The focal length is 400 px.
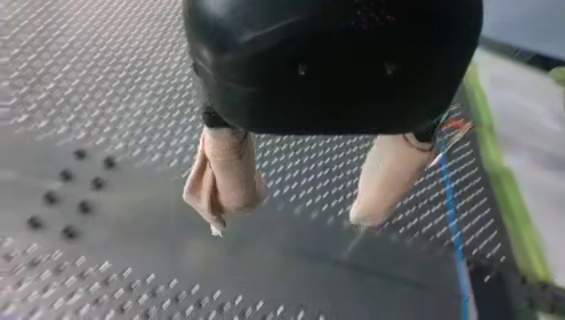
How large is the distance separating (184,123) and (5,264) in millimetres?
238

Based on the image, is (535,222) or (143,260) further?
(535,222)

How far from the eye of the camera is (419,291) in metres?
0.440

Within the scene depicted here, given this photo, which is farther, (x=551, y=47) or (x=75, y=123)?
(x=551, y=47)

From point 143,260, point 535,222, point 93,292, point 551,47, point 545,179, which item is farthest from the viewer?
point 551,47

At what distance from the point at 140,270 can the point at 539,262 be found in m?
0.489

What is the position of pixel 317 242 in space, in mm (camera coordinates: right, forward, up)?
(33, 440, -76)

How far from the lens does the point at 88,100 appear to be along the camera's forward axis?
0.472m

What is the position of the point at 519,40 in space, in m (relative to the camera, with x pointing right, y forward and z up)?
(0.552, 0.966, 0.314)

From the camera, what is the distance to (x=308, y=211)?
46.4 centimetres

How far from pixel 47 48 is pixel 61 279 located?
31.7 cm

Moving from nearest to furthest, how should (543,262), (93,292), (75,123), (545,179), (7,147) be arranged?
(93,292) < (7,147) < (75,123) < (543,262) < (545,179)

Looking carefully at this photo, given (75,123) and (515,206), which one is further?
(515,206)

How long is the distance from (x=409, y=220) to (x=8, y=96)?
481 millimetres

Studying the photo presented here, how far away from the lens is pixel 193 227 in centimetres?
40.5

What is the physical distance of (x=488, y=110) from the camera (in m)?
0.760

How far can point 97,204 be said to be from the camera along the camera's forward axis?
38.8cm

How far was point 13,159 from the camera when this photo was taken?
39.2 cm

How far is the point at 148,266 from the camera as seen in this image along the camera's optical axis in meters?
0.365

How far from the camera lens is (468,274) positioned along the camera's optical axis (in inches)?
18.68

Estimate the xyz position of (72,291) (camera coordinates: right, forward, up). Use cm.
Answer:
(-17.5, 33.1, -9.7)

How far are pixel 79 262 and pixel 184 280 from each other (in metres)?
0.090

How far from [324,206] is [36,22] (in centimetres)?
44.6
